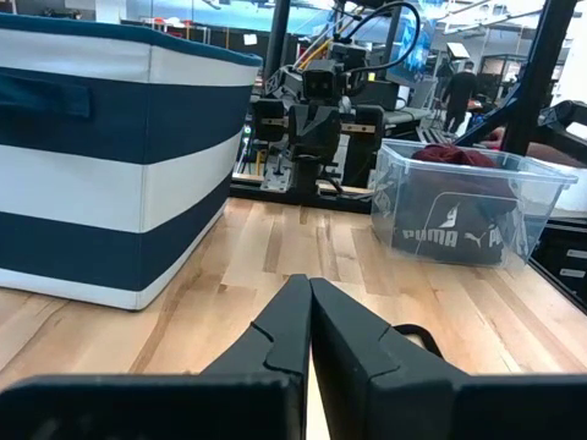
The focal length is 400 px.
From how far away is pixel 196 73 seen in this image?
1.260 feet

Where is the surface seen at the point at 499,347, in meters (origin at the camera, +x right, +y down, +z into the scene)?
(0.241, 0.150, 0.474)

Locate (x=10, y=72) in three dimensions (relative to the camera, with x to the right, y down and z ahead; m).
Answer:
(-0.247, -0.129, 0.330)

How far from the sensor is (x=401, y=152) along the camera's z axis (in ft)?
2.558

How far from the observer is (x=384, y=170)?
73.6 cm

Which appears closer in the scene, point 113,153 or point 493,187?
point 113,153

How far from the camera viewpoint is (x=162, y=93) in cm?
34.1

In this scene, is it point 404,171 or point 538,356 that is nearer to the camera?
point 538,356

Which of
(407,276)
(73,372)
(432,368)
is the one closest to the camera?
(432,368)

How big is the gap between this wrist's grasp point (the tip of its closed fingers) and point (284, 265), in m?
0.494

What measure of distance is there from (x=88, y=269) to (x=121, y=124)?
176 mm

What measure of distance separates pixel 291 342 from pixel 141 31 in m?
0.324

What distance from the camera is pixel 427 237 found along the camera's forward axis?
68.2 cm

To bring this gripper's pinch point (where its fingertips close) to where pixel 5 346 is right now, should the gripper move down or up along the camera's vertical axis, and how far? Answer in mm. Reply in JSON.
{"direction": "down", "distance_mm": 103}

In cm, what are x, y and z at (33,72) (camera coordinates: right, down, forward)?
(-22.5, -12.8, 32.9)

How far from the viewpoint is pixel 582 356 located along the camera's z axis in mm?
481

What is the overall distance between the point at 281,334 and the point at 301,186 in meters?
0.791

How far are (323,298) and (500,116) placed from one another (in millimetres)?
909

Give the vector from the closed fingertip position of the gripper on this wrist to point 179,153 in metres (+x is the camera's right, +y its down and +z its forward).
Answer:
(-0.124, -0.089, 0.298)

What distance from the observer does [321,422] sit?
348mm

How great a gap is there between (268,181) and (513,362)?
0.604 metres

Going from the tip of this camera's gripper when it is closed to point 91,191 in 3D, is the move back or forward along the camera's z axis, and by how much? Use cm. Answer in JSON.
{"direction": "forward", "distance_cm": 26.7}

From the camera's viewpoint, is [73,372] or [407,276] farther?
[407,276]

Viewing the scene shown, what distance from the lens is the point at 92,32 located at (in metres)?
0.315

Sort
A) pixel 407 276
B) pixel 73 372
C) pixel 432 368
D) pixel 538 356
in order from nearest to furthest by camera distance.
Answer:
pixel 432 368 → pixel 73 372 → pixel 538 356 → pixel 407 276

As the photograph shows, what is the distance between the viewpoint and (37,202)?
388 millimetres

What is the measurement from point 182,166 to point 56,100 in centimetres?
13.3
